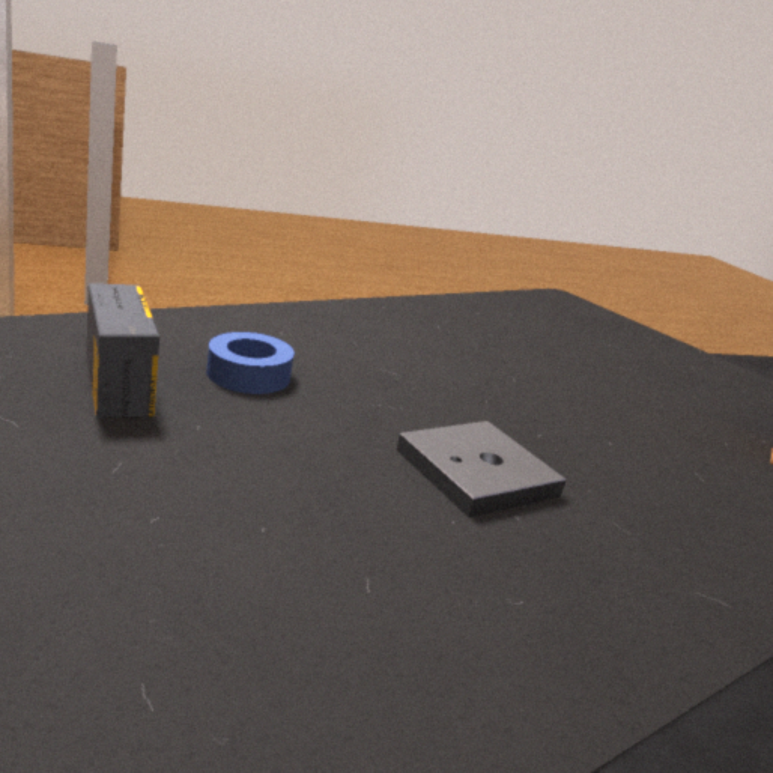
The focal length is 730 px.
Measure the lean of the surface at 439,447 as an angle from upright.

90°

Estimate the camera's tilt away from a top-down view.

66°

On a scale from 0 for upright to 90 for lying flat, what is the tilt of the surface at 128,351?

0°

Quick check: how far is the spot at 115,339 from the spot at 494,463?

0.21 m

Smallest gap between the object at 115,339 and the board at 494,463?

0.14 m

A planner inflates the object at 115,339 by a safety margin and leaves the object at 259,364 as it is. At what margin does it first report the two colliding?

0.04 m

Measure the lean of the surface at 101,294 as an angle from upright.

90°

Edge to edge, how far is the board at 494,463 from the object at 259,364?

0.09 m

